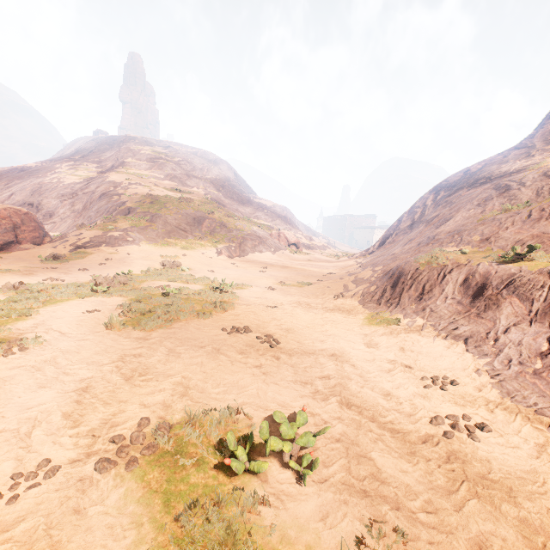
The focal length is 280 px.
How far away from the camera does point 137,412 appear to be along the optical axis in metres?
4.04

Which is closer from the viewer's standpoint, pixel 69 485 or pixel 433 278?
pixel 69 485

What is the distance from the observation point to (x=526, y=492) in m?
3.10

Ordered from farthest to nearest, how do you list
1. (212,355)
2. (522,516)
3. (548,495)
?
1. (212,355)
2. (548,495)
3. (522,516)

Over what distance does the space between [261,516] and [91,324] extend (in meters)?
6.85

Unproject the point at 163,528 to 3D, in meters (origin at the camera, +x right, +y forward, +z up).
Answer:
(-1.00, 2.48, -2.29)

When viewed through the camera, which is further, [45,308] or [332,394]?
[45,308]

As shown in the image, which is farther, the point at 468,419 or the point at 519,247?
the point at 519,247

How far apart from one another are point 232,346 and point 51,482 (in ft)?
13.0

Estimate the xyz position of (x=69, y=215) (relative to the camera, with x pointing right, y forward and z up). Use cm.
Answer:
(-2655, 3547, 770)

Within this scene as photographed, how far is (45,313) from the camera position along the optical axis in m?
8.00

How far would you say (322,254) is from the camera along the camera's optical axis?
45375 millimetres

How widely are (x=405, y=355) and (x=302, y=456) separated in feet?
13.6

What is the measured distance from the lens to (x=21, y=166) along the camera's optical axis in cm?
5684

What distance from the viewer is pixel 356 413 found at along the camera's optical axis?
14.3 feet

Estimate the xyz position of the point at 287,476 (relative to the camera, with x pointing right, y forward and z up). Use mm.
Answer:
(142, 3133, -2296)

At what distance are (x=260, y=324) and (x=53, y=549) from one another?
6306mm

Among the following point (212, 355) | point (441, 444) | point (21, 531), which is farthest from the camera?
point (212, 355)

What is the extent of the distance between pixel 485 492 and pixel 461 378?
2561 millimetres

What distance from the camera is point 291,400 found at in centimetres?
459

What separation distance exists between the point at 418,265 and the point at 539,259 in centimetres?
322

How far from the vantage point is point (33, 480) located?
2850 mm

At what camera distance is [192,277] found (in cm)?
1551
